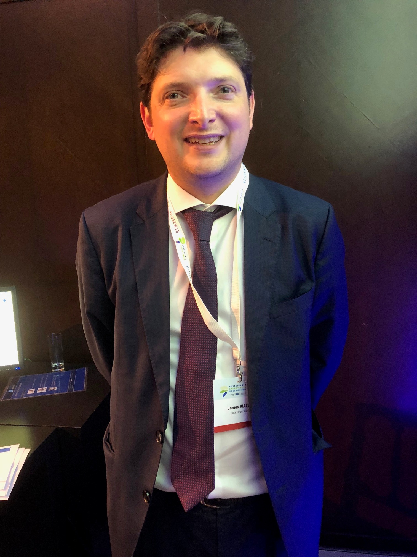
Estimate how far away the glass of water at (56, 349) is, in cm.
185.5
